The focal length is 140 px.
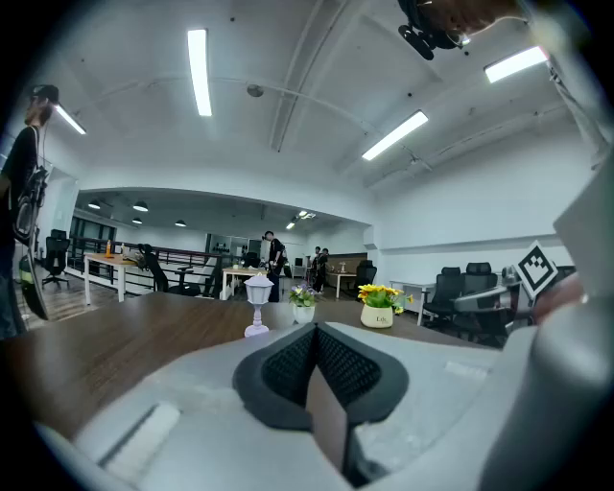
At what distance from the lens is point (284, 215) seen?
5.226 meters

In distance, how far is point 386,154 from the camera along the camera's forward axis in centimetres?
240.1

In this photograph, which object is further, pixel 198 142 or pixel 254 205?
pixel 254 205

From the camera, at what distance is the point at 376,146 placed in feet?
5.853

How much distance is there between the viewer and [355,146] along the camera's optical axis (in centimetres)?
247.1

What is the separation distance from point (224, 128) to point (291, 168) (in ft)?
5.266

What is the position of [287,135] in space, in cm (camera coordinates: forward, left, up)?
(239.3, 45.6, 223.1)

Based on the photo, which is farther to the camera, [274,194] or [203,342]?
[274,194]

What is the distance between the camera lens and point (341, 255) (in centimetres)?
470.5

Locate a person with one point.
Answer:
(23, 191)

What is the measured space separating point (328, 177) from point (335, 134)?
101.2 centimetres

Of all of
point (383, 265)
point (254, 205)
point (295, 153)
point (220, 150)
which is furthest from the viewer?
point (254, 205)

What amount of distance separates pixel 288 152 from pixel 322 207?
1.472 m

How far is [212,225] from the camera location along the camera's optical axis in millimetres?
4563

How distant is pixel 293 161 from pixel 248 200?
4.262ft

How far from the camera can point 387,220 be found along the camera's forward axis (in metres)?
3.222

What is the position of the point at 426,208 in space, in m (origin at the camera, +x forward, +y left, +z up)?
(2.328, -2.260, 0.794)

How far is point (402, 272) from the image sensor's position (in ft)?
9.217
